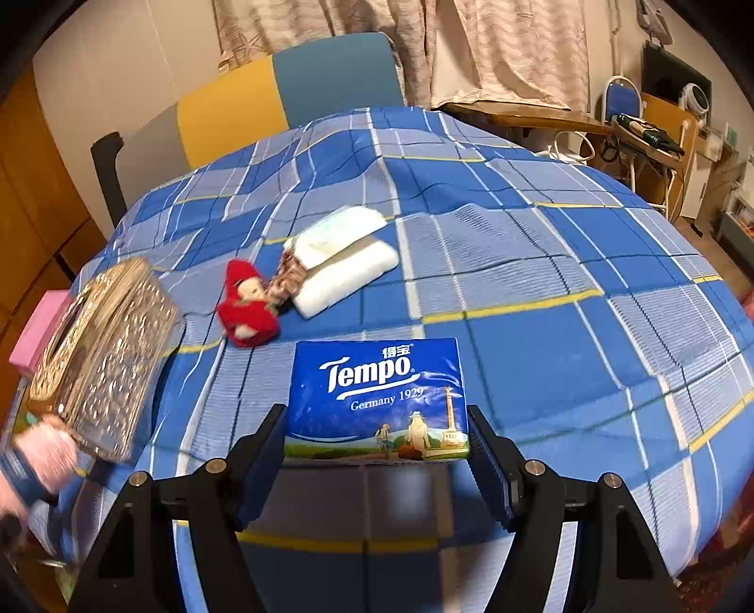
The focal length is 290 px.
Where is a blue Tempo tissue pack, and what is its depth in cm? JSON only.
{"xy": [377, 400], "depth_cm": 10.8}
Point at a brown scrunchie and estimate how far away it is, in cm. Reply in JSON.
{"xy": [283, 282], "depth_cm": 22.7}
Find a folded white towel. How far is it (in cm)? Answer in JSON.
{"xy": [349, 278], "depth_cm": 24.1}
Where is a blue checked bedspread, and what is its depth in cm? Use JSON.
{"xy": [541, 264], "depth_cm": 22.6}
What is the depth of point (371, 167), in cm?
39.4
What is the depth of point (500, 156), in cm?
39.6
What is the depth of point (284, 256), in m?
0.256
